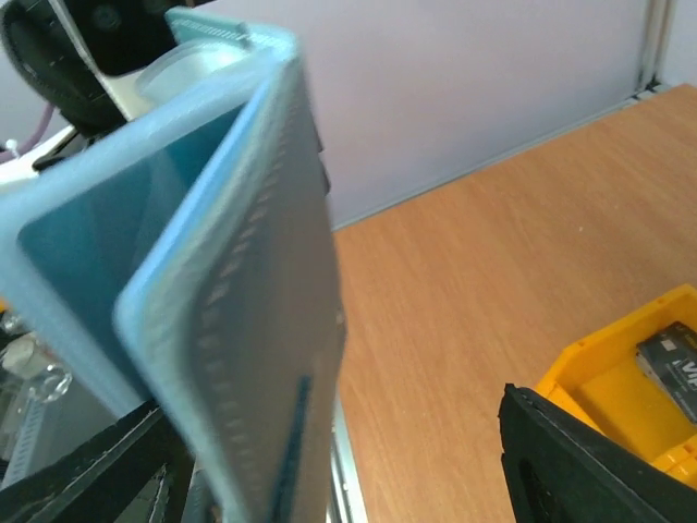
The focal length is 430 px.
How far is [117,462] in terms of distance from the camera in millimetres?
64

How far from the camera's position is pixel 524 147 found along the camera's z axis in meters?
0.789

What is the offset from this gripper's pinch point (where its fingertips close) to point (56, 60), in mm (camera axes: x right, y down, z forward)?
(-145, -132, 115)

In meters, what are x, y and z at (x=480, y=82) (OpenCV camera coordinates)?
(0.225, -0.292, 0.707)

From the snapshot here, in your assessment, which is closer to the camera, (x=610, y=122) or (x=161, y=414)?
(x=161, y=414)

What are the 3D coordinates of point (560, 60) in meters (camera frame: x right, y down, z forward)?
(0.360, -0.331, 0.710)

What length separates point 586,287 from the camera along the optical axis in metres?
0.537

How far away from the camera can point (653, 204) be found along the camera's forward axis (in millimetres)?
580

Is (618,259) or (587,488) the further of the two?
(618,259)

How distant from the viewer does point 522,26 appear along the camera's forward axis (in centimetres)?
65.9

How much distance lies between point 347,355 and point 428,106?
0.430 metres

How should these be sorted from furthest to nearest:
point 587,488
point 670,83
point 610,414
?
1. point 670,83
2. point 610,414
3. point 587,488

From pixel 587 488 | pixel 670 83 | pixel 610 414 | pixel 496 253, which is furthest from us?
pixel 670 83

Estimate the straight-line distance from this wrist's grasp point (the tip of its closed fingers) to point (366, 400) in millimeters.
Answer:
469

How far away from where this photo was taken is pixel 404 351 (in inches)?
22.31

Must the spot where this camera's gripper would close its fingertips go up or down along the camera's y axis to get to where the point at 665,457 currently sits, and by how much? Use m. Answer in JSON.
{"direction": "down", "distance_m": 0.125}

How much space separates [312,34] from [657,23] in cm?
56.3

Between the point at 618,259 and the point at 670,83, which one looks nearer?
the point at 618,259

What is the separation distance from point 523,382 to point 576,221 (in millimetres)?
260

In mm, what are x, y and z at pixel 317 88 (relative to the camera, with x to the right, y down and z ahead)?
(-43, -261, 658)

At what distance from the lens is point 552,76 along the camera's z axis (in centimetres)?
72.7

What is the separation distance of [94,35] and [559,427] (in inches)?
7.21

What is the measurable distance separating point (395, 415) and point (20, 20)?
1.594 feet

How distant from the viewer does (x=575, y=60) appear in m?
0.716

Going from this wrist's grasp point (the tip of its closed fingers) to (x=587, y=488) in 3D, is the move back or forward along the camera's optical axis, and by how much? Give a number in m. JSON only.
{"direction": "back", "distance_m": 0.033}

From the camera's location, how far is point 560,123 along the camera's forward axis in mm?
793

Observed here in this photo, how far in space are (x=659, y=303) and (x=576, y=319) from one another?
107 mm
